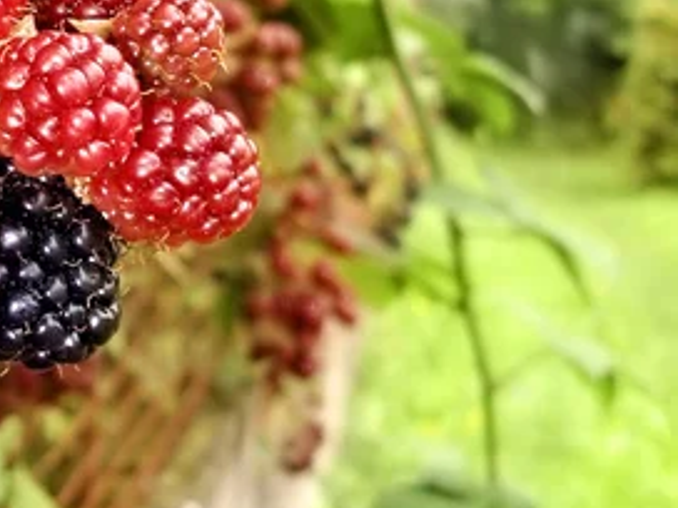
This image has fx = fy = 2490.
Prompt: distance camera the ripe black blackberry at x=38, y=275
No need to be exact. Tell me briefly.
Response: Measured from the camera, the ripe black blackberry at x=38, y=275 is 27 cm away.

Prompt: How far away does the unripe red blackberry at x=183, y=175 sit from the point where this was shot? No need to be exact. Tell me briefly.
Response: The distance between the lens and the unripe red blackberry at x=183, y=175 is 26 cm.

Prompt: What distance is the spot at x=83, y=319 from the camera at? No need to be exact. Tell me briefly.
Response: In this image, the depth of the spot at x=83, y=319 is roughly 27 cm.

